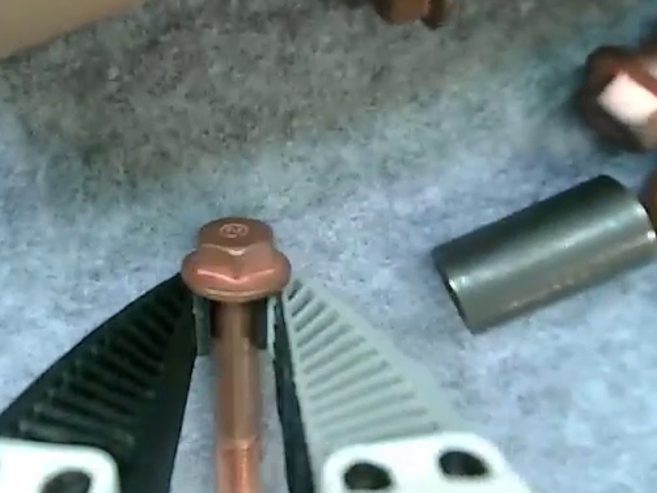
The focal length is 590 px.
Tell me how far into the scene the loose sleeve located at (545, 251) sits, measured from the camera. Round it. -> ~10 centimeters
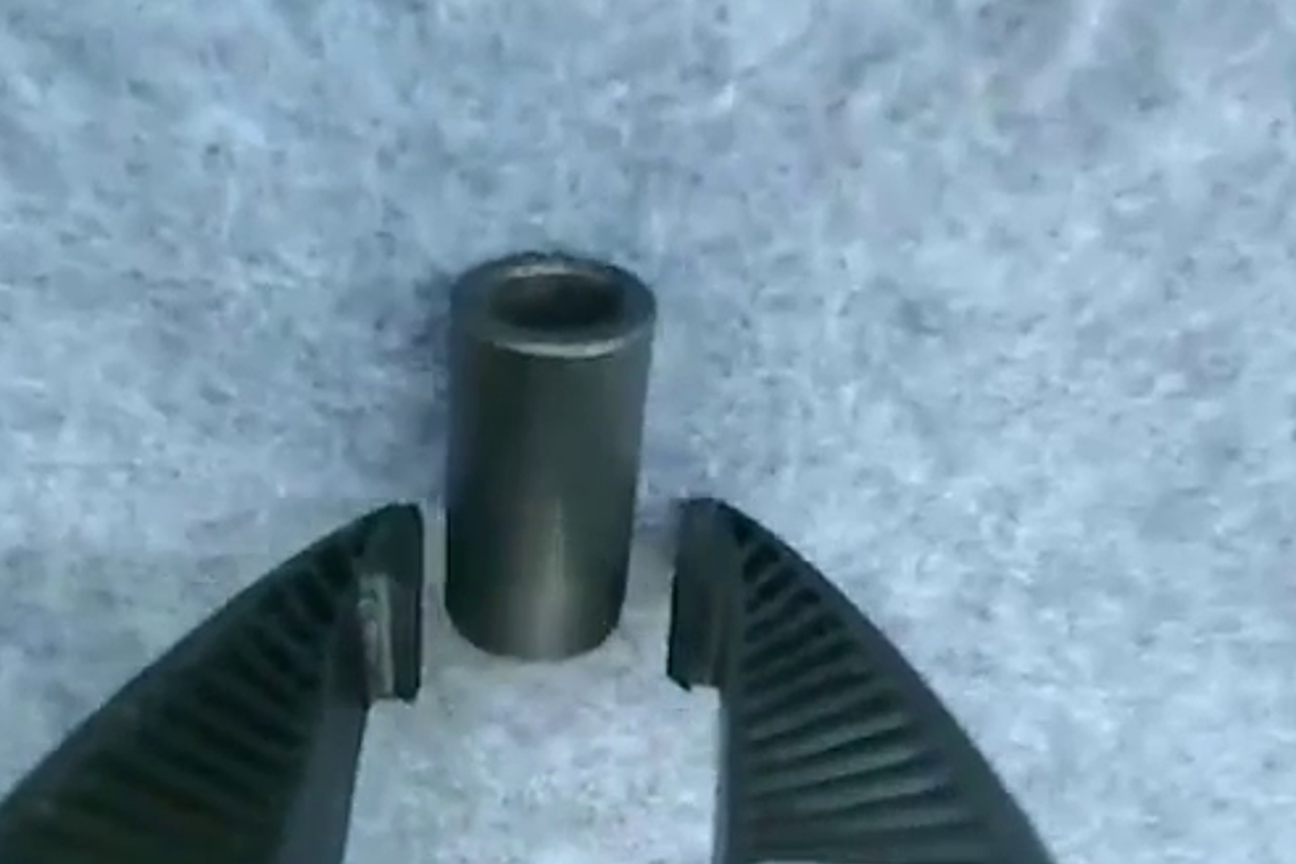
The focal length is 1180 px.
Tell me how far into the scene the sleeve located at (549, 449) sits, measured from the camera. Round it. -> ~10 centimeters
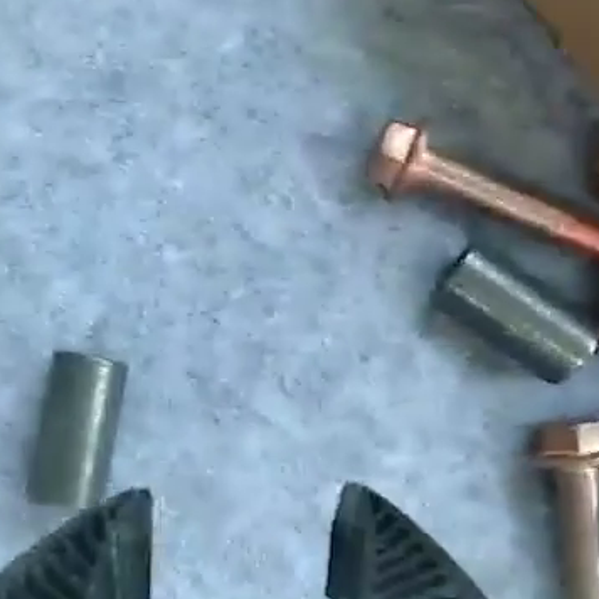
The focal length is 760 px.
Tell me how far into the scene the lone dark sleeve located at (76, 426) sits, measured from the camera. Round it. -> ~18 centimeters
